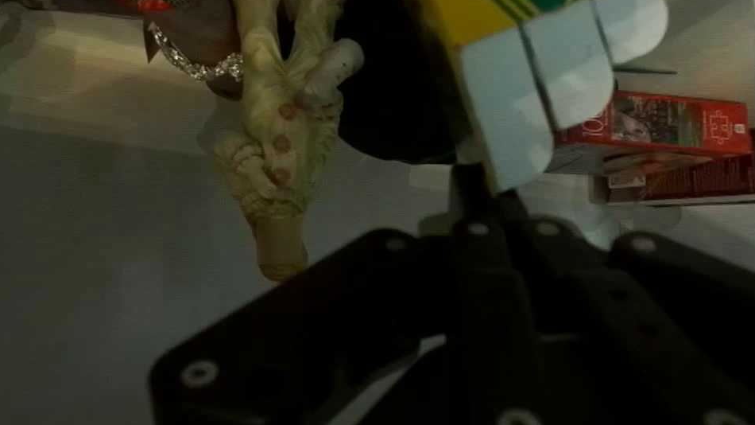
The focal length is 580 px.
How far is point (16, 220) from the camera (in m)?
0.428
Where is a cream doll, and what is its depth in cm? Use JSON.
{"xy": [272, 155], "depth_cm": 32.3}
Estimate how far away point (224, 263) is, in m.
0.514
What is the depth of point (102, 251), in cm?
45.8
